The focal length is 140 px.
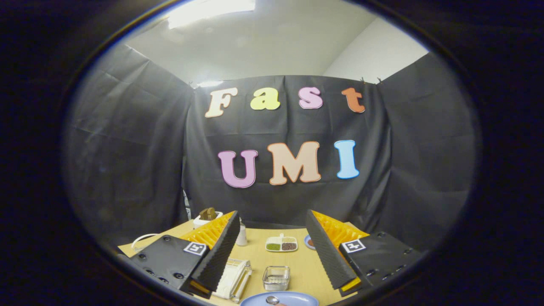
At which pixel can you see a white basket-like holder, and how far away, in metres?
[204, 220], 0.565 metres

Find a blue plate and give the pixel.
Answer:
[293, 300]

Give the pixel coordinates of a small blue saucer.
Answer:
(309, 242)

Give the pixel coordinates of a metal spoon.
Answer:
(272, 300)

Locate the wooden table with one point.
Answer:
[297,265]

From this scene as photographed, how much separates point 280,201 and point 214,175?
1.803 ft

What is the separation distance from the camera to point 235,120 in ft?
3.517

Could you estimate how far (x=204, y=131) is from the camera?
108.7 centimetres

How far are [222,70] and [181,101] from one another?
1.643 metres

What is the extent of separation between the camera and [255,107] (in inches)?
42.46

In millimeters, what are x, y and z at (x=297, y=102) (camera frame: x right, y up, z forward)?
(188, 532, 1050)

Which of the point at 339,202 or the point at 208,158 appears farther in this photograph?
the point at 208,158

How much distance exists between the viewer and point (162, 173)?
0.841 metres

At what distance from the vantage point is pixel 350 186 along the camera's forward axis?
2.797 ft

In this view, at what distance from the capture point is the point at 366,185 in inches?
33.10

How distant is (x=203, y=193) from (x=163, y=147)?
0.568m

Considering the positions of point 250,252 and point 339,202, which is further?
point 339,202

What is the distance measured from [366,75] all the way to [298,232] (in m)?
1.965

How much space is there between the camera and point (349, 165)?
0.894 meters

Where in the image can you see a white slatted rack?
(233, 278)

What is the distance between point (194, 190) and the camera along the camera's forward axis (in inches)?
40.08

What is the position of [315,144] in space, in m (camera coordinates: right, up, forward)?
(0.295, 0.117, 0.963)

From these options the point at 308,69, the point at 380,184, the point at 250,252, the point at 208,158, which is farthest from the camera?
the point at 308,69
